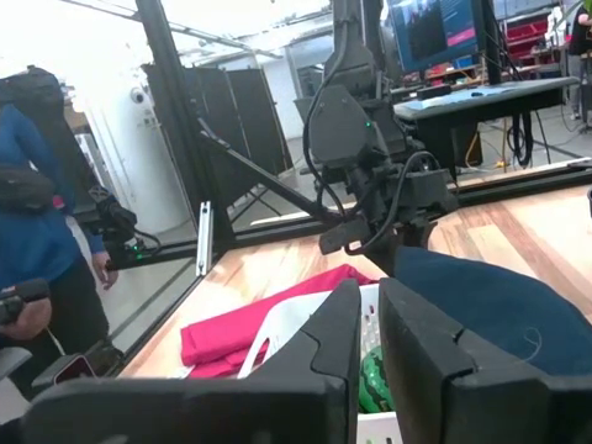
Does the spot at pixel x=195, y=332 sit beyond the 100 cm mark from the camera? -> no
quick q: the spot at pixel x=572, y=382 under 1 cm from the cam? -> no
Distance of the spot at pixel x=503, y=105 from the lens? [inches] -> 43.1
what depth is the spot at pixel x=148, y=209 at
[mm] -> 3658
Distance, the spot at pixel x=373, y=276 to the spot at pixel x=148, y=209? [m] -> 3.412
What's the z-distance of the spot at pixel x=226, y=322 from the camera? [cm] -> 50.3
